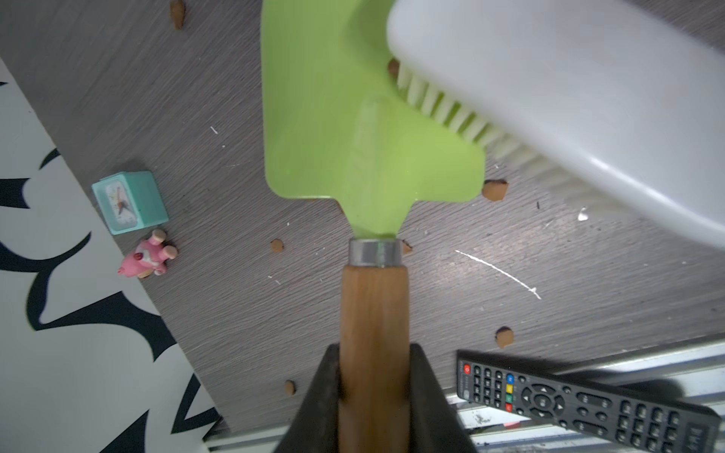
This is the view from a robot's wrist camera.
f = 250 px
how much further is the point at 501,368 than the point at 311,81 from the cam
[cm] No need to be exact. Say it as you would aloud.
Answer:
fifteen centimetres
how much further is the point at 171,218 than the point at 308,74 from the cam
[cm] No need to be exact. Say it as you would aloud.
Answer:
twenty-three centimetres
how much further is the point at 159,378 than the point at 494,239 from the cam
[cm] No need to be exact. Say it as you would aloud.
Answer:
sixteen centimetres
how much further is the point at 187,115 than the green blade located at 334,117 from the cam
[cm] No need to be exact. Say it as you would aloud.
Answer:
nineteen centimetres
how far the point at 187,115 from the green blade located at 334,117
[cm] No need to be exact. Say it as you would aloud.
Answer:
twenty-seven centimetres
what's the real distance the point at 311,81 to the point at 159,378
[cm] No need to be exact. Say it as you would aloud.
Answer:
forty-nine centimetres
